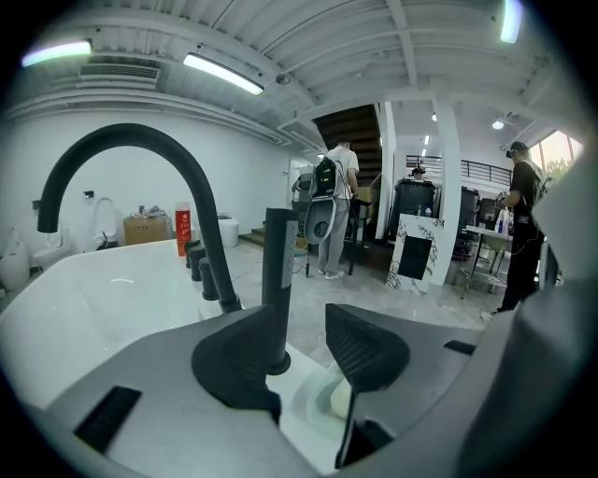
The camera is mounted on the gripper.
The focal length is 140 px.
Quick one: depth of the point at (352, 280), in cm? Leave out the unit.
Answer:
206.3
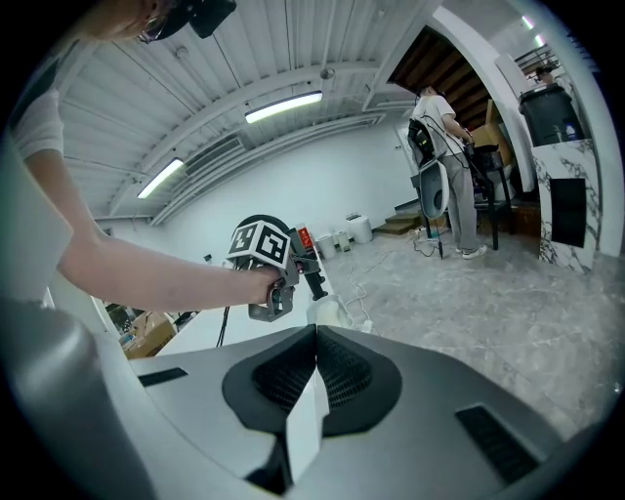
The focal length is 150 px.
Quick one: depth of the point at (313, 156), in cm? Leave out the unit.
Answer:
407.6
